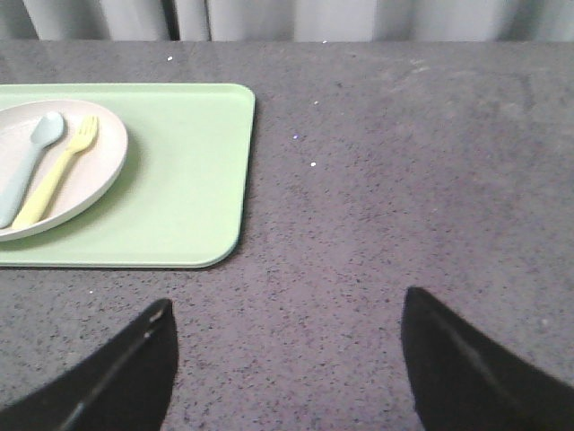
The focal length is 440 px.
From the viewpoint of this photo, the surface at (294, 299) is 347 millimeters away.
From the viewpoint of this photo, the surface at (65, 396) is 72 millimeters away.
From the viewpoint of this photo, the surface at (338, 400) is 295 millimeters away.
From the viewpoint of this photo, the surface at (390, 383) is 302 millimeters away.
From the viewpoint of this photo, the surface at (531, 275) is 357 millimeters away.
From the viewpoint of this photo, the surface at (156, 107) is 524 millimeters away.
